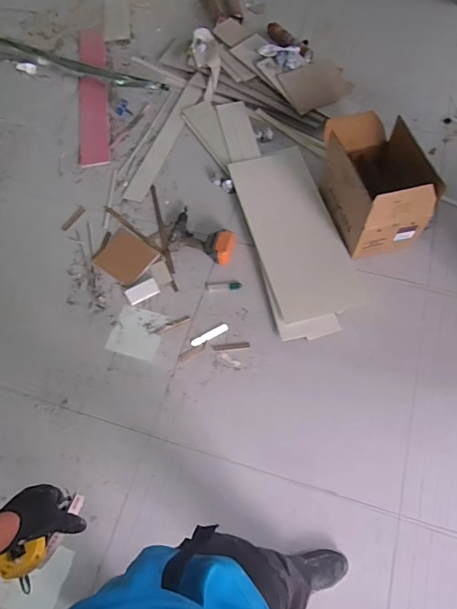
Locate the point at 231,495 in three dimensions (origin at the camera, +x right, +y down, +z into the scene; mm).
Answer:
(9, 573, 1264)

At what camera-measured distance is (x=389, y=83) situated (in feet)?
5.679

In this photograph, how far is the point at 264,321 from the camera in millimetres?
1429

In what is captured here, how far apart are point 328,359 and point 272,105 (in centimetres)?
100.6

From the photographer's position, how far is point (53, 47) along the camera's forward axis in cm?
185.7

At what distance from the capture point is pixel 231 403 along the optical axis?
1365 millimetres

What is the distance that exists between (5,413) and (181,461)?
58.6cm

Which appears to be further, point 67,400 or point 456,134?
point 456,134

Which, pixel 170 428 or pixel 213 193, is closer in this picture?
pixel 170 428

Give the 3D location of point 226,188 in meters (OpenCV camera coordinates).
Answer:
(-0.007, -0.441, 1.607)

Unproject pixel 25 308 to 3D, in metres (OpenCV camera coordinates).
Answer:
(-0.716, 0.014, 1.491)

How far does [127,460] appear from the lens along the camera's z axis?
130.6 cm

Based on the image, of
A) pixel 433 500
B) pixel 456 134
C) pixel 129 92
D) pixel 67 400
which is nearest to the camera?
pixel 433 500

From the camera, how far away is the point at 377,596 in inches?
42.80

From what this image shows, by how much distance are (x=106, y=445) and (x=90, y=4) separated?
1929mm

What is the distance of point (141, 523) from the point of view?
1.223 metres

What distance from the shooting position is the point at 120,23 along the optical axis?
1905mm

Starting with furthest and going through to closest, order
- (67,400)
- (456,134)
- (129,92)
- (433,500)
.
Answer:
(129,92) → (456,134) → (67,400) → (433,500)

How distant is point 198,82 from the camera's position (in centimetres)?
174.9

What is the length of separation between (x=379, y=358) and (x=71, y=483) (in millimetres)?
1029

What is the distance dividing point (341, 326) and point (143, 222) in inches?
32.19

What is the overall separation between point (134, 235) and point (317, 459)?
100.7 cm

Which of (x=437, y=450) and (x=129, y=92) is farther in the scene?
(x=129, y=92)
